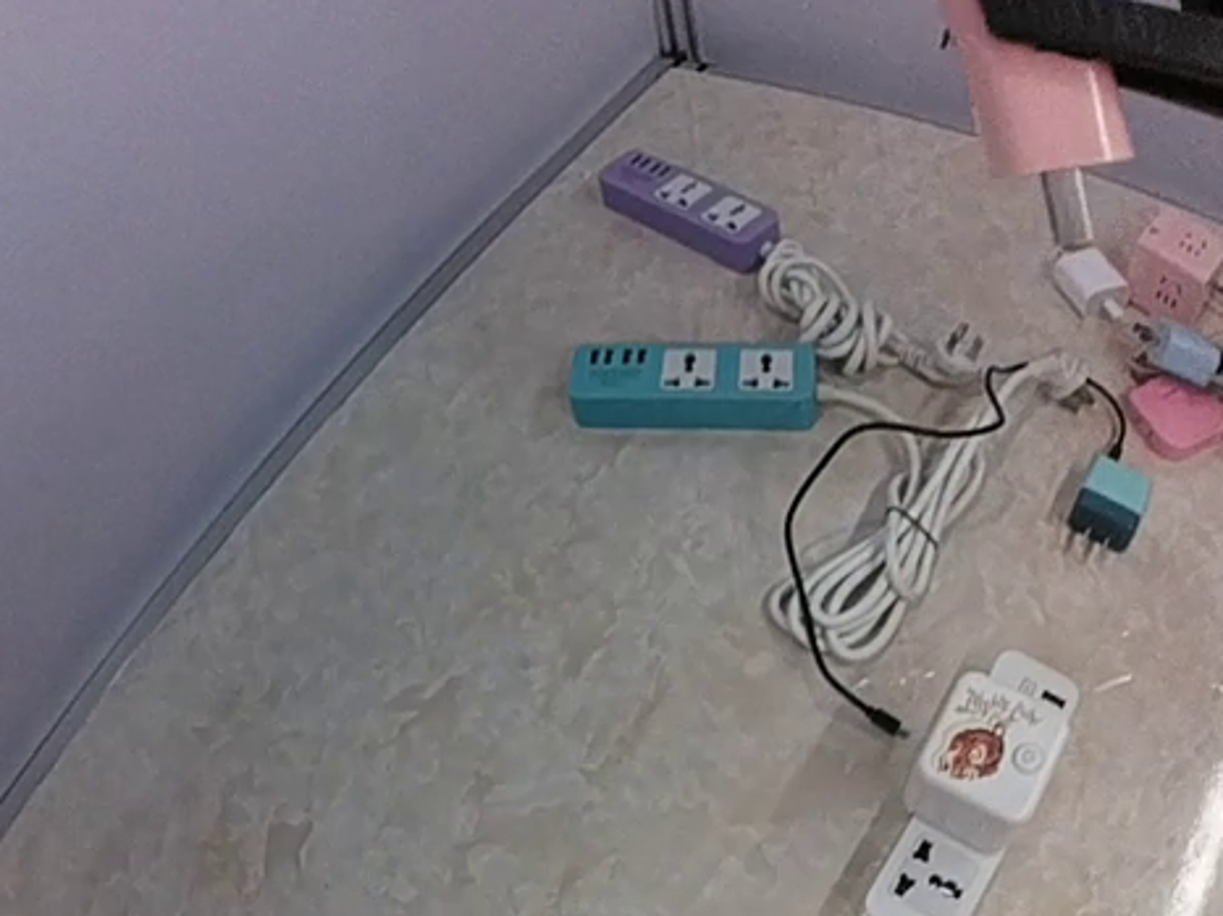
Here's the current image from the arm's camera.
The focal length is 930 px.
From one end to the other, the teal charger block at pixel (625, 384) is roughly 15.6cm.
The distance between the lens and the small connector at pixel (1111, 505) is 46.4cm.
